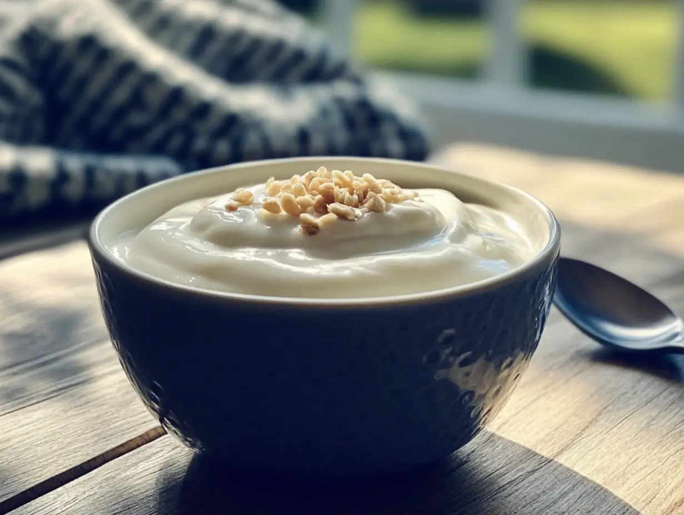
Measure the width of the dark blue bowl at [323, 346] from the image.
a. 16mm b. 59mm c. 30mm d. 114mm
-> d
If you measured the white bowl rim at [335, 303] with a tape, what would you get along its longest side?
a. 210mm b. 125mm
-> b
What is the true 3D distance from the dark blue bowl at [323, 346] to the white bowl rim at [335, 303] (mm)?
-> 12mm
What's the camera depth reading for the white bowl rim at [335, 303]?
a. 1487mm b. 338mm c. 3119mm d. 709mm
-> b
